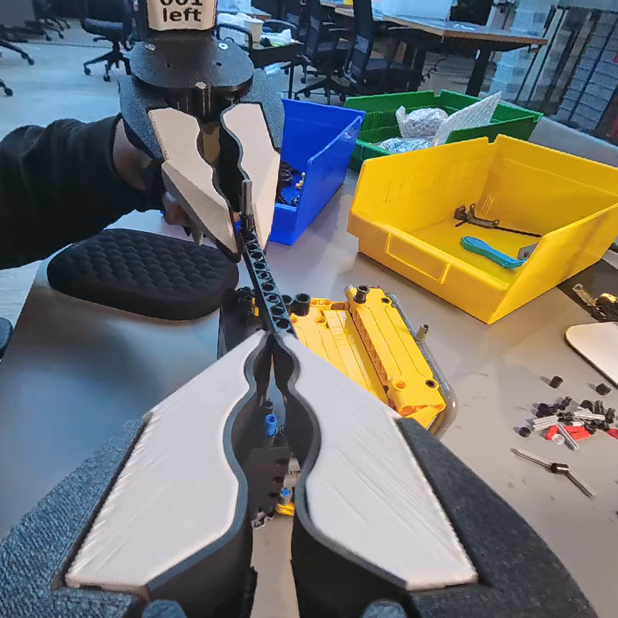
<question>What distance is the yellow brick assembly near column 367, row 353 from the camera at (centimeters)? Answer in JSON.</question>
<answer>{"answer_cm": 22.8}</answer>
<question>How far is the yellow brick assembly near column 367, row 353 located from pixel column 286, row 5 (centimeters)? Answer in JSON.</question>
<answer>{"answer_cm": 602.1}</answer>
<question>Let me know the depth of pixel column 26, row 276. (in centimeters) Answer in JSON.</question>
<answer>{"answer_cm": 165.5}</answer>
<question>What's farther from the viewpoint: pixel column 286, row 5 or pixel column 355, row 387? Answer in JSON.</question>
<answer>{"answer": "pixel column 286, row 5"}</answer>
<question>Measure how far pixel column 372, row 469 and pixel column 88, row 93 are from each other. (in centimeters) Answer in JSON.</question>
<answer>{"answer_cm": 478.5}</answer>
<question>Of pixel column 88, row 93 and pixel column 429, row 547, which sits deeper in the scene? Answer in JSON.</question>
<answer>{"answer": "pixel column 88, row 93"}</answer>
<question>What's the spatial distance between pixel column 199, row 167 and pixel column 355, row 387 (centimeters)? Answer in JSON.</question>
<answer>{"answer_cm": 17.2}</answer>
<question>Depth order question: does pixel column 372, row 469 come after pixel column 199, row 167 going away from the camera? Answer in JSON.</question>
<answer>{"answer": false}</answer>
